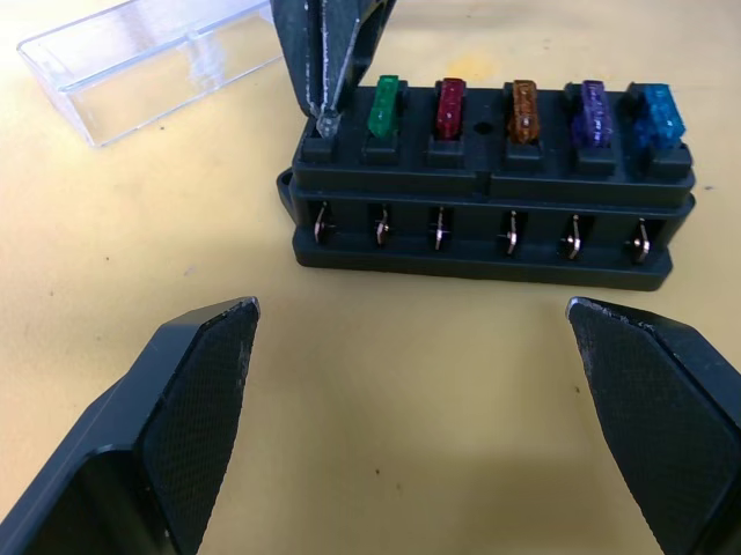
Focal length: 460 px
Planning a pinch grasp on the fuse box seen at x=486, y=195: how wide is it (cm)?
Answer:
around 4.9 cm
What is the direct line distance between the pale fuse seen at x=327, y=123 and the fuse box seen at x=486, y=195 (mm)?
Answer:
around 43 mm
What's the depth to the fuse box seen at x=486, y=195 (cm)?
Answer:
around 11.0 cm
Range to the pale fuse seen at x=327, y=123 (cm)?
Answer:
around 11.2 cm
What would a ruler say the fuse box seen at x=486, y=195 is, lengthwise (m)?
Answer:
around 0.091 m
